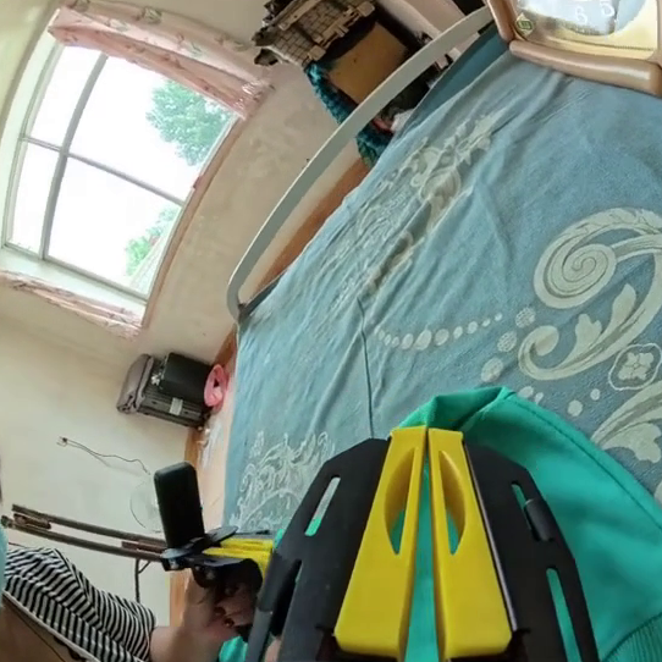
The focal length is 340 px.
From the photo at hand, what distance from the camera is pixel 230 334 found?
4889 millimetres

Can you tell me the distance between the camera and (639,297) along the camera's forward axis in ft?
0.663

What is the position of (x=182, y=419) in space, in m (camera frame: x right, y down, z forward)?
(-2.333, 1.198, 5.072)

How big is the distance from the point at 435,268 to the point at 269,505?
49.6 centimetres

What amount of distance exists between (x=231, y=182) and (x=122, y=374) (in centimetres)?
343.1

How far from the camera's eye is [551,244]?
306 millimetres

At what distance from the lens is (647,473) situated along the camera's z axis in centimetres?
14.1

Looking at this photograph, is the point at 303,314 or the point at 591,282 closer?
the point at 591,282

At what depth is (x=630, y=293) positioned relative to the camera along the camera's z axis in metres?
0.210

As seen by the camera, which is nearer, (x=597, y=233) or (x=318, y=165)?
(x=597, y=233)

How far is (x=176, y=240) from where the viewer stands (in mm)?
4096

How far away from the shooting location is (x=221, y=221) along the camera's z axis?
3963 millimetres

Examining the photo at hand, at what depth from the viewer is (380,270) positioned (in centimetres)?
57.7

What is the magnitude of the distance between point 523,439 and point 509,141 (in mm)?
458

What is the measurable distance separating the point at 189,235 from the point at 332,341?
13.145 ft

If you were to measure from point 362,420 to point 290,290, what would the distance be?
2.007ft

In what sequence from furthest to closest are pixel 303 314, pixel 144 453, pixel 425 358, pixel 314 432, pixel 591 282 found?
pixel 144 453 > pixel 303 314 > pixel 314 432 > pixel 425 358 > pixel 591 282

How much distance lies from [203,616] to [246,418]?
1.710 feet

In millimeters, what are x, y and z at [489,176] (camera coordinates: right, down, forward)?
(207, -236, 451)

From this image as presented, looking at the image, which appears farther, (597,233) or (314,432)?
(314,432)

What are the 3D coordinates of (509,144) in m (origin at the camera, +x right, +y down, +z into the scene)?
(0.237, -0.297, 0.447)

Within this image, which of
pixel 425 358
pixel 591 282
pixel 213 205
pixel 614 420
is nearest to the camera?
pixel 614 420

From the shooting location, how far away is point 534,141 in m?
0.407
